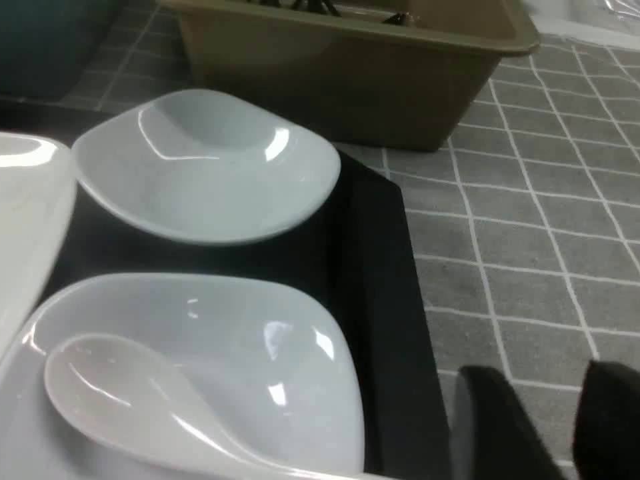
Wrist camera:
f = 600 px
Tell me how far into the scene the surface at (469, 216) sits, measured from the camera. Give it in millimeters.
362 mm
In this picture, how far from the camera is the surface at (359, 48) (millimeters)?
339 mm
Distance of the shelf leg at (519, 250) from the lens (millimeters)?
I'd need a view that shows the shelf leg, and this one doesn't.
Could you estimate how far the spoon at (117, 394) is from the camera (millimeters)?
240 mm
